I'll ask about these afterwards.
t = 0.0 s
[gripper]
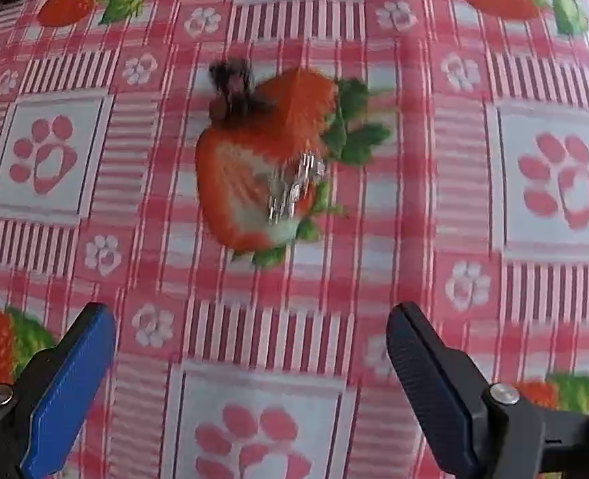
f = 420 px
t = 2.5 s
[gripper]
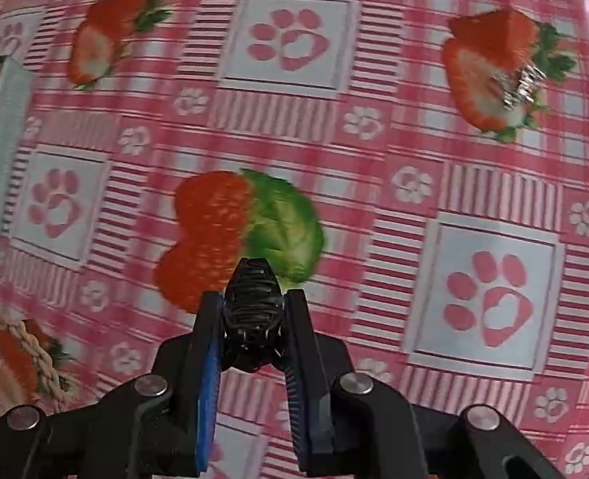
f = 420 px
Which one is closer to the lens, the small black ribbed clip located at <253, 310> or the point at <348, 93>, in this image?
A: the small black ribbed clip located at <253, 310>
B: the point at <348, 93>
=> A: the small black ribbed clip located at <253, 310>
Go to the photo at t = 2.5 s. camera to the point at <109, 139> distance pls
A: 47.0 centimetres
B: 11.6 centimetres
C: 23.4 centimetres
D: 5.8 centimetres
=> C: 23.4 centimetres
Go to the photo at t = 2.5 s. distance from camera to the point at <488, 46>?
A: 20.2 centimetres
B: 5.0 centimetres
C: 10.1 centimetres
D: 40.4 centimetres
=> A: 20.2 centimetres
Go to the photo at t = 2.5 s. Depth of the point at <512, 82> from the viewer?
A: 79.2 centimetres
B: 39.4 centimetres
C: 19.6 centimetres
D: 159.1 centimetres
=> C: 19.6 centimetres
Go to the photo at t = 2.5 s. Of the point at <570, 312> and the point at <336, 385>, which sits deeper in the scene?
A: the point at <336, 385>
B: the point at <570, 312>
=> B: the point at <570, 312>
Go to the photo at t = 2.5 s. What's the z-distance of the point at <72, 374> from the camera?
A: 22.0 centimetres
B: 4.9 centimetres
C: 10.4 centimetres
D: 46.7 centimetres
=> A: 22.0 centimetres
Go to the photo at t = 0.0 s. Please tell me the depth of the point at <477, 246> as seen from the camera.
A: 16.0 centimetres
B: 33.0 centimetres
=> A: 16.0 centimetres
